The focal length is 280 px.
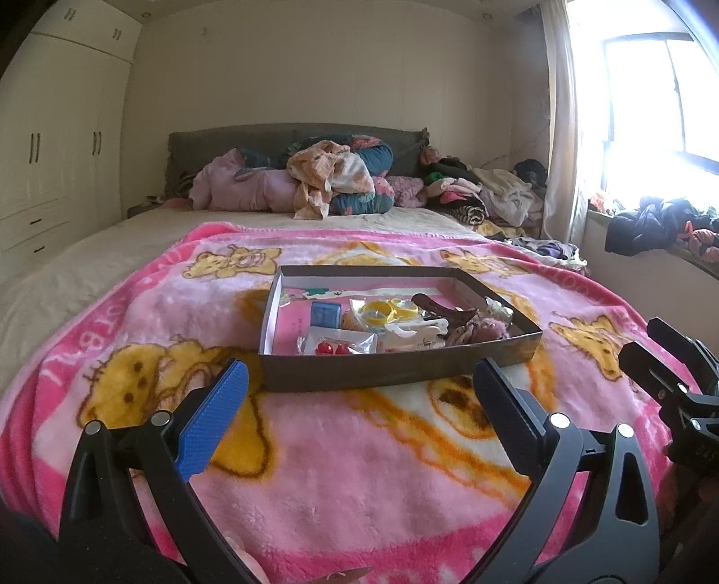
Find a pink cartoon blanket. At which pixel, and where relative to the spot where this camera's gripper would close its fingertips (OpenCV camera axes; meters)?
(337, 472), offset (-0.014, 0.092, 0.026)

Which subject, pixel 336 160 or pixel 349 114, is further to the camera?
pixel 349 114

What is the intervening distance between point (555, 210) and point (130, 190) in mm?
3648

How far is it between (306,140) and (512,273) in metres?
1.490

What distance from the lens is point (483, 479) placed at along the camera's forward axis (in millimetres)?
148

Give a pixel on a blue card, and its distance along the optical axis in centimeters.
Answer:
(326, 313), 27.9 centimeters

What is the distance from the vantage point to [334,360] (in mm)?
214

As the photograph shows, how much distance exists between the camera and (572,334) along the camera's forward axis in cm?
32.2

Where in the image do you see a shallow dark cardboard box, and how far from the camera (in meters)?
(381, 371), 0.228 meters

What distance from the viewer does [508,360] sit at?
0.859 ft

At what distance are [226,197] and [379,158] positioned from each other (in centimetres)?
85.8

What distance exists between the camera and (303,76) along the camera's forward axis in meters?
1.829

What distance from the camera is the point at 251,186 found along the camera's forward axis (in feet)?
4.105

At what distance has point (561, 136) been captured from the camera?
1.331m

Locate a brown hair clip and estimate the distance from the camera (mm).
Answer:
(442, 308), 333 mm

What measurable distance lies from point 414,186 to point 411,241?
1132 millimetres

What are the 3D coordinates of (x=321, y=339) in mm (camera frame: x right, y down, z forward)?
(-36, 52, 265)

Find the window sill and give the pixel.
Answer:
[705,265]

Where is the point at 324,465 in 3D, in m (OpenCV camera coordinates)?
(-0.024, 0.124, 0.160)

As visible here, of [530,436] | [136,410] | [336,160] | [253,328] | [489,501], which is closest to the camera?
[530,436]

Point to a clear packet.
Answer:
(335, 347)

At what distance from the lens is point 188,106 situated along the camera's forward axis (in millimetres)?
1735

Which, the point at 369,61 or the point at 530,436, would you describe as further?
the point at 369,61
